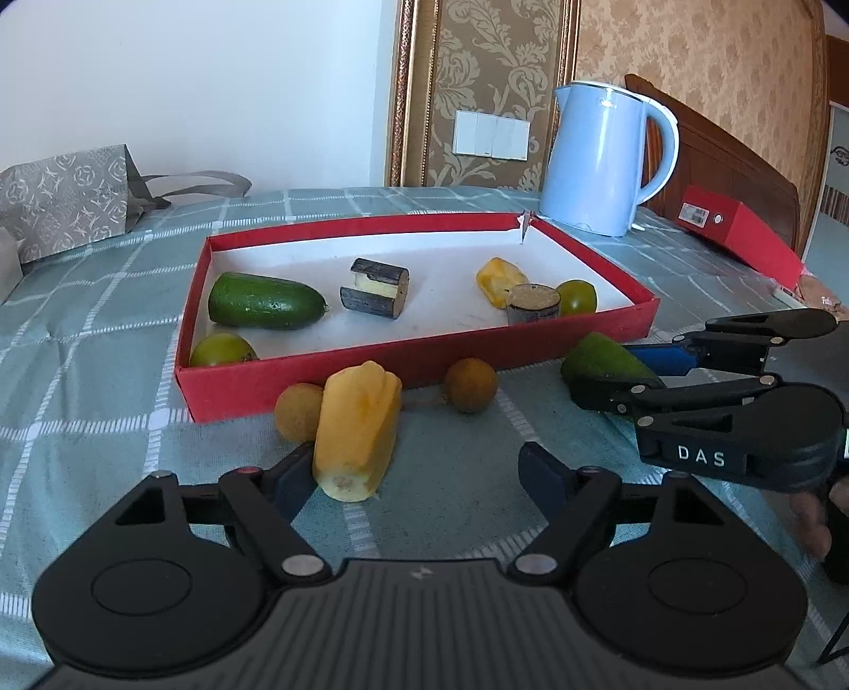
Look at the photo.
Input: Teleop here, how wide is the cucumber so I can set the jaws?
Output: 0.031 m
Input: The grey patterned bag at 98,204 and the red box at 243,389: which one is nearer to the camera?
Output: Closer: the red box
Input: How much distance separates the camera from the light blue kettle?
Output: 0.505 m, roughly.
